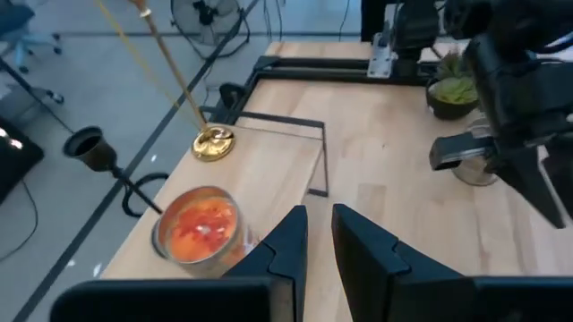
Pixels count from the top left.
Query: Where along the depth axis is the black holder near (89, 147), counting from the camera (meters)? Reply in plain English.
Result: Close to 0.23 m.
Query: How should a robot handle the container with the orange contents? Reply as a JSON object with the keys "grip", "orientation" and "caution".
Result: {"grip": "hold it gently but firmly by the sides", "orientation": "keep it upright", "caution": "move slowly in case the contents spill or the container breaks"}
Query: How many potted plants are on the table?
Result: One
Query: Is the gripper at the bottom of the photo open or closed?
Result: The gripper is slightly open, with a narrow gap between its fingertips.
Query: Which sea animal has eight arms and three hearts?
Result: An octopus
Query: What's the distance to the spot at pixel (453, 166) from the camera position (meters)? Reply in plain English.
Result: That's 0.32 m.
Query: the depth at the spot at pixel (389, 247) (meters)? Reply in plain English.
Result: The spot at pixel (389, 247) sits about 0.07 m away.
